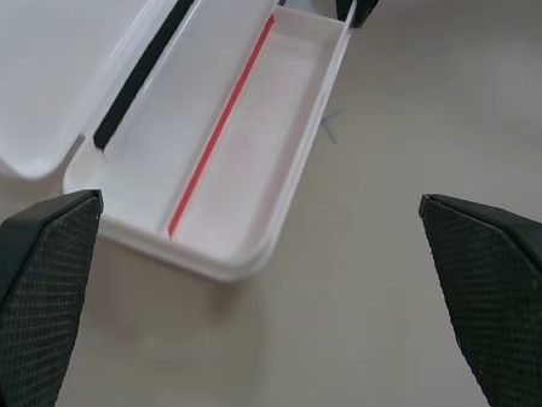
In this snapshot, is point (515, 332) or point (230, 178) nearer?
point (515, 332)

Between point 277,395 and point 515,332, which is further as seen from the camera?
point 277,395

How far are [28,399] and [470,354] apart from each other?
0.071m

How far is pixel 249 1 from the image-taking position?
287 mm

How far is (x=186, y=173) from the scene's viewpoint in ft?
0.755

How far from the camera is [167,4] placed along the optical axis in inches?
10.68

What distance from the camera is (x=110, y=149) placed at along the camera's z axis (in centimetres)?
23.4

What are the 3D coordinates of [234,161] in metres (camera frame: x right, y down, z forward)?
(-0.018, -0.021, 0.233)

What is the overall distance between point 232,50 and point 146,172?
3.56 inches

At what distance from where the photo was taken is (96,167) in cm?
22.8

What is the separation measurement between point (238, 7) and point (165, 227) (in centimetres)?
15.1

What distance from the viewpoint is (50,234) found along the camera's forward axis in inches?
2.81

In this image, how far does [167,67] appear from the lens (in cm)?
26.0

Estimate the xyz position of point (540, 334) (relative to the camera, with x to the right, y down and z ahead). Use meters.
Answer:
(0.037, 0.018, 0.069)

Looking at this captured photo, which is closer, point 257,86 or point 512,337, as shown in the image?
point 512,337

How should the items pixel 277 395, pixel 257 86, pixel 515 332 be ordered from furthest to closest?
1. pixel 257 86
2. pixel 277 395
3. pixel 515 332

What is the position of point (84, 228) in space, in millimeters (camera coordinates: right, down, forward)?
(-36, 5, 90)

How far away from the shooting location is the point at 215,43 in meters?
0.270

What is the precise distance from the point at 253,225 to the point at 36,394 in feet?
0.489

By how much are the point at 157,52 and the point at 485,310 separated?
231 mm

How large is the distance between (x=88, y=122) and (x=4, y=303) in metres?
0.186

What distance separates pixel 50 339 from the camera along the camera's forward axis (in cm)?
7.2

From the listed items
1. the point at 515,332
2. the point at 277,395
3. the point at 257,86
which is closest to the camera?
the point at 515,332
